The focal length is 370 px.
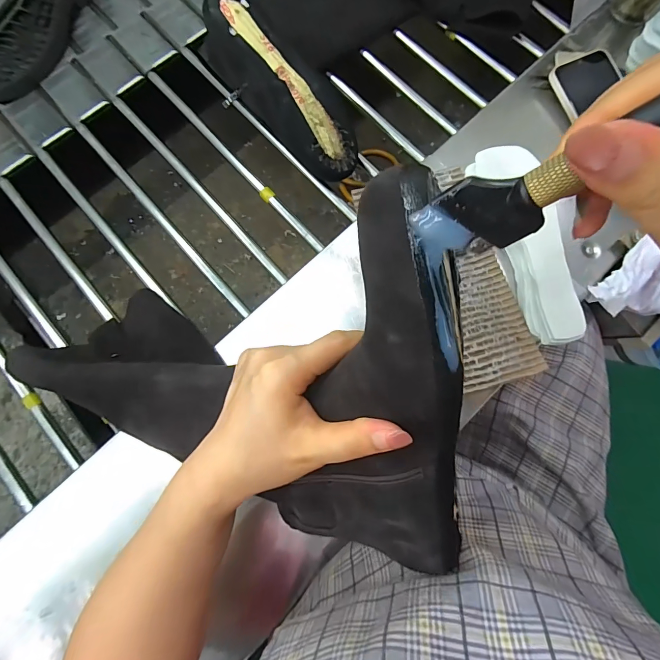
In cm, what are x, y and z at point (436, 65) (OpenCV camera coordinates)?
(16.1, -39.8, 51.5)

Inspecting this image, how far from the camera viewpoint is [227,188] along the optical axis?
0.706 m

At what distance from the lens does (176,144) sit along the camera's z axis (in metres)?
0.691

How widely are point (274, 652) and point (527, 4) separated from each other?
0.800 meters

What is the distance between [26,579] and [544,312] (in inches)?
25.34

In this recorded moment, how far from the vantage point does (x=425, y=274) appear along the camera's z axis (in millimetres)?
157

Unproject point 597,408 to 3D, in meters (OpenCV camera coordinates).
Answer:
(0.323, 0.091, 0.450)

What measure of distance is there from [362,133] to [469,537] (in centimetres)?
65.3

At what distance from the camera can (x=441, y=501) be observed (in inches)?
9.10

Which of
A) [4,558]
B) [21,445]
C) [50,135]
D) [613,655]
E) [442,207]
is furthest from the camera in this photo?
[21,445]

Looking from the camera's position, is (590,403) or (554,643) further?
(590,403)

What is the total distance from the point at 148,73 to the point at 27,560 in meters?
0.635

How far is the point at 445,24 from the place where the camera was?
50.6 centimetres

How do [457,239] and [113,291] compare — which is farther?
[113,291]

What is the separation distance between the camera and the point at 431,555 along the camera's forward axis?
23.8 cm

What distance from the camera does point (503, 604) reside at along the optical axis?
23.5 cm

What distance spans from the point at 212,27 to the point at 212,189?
11.72 inches

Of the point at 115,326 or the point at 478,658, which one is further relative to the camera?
the point at 115,326

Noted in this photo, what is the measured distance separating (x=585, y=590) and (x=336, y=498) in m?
0.185

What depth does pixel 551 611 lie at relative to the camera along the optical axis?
226 millimetres

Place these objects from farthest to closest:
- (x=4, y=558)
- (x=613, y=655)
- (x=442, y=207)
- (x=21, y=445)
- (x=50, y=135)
(x=21, y=445) > (x=50, y=135) > (x=4, y=558) > (x=613, y=655) > (x=442, y=207)

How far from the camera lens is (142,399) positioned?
32.8cm

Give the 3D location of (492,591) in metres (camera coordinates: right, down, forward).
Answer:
(0.100, 0.157, 0.241)
